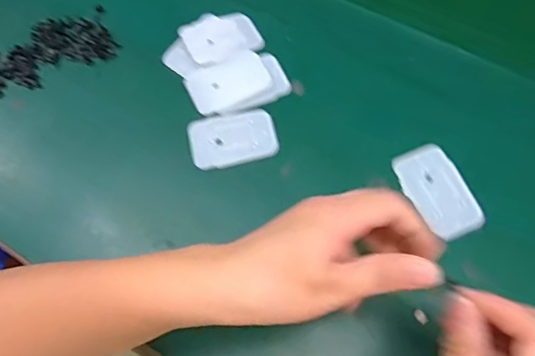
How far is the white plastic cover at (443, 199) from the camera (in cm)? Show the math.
Endpoints: (411, 150), (463, 235)
Physical size ≈ 7.7 cm
Size in pixels = √((463 - 411)² + (235 - 150)²) = 100 px
Focal length ≈ 500 px
Depth = focal length · physical size / size in pixels = 500 · 7.7 / 100 = 38.5 cm
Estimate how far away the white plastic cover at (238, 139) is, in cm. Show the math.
Endpoints: (190, 148), (276, 132)
Physical size ≈ 7.3 cm
Size in pixels = √((276 - 190)² + (148 - 132)²) = 87 px
Depth = focal length · physical size / size in pixels = 500 · 7.3 / 87 = 42.0 cm
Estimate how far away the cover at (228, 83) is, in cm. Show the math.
Endpoints: (192, 101), (263, 64)
Physical size ≈ 6.9 cm
Size in pixels = √((263 - 192)² + (101 - 64)²) = 80 px
Depth = focal length · physical size / size in pixels = 500 · 6.9 / 80 = 43.1 cm
